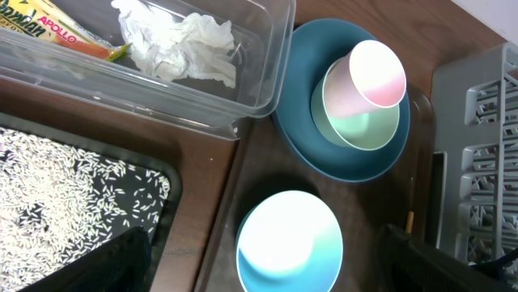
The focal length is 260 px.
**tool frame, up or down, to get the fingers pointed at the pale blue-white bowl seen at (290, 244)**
In gripper coordinates, the vertical direction toward the pale blue-white bowl seen at (290, 244) is down.

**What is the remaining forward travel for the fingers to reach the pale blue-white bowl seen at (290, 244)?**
About 15.6 cm, forward only.

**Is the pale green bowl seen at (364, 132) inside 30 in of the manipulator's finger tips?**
yes

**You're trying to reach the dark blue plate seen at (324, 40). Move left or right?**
It's right for the dark blue plate seen at (324, 40).

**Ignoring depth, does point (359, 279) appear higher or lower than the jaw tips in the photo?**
Point (359, 279) is lower in the photo.

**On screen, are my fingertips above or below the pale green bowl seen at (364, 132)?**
In the photo, the fingertips are below the pale green bowl seen at (364, 132).

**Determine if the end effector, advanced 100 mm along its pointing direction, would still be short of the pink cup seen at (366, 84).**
yes

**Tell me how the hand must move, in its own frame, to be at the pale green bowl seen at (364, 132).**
Measured from the fingertips in the tool frame, the pale green bowl seen at (364, 132) lies 13.7 cm right, 6.4 cm down and 25.0 cm forward.

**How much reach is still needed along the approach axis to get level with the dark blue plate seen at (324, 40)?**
Approximately 29.8 cm.

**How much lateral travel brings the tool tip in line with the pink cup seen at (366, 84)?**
12.4 cm right or so.

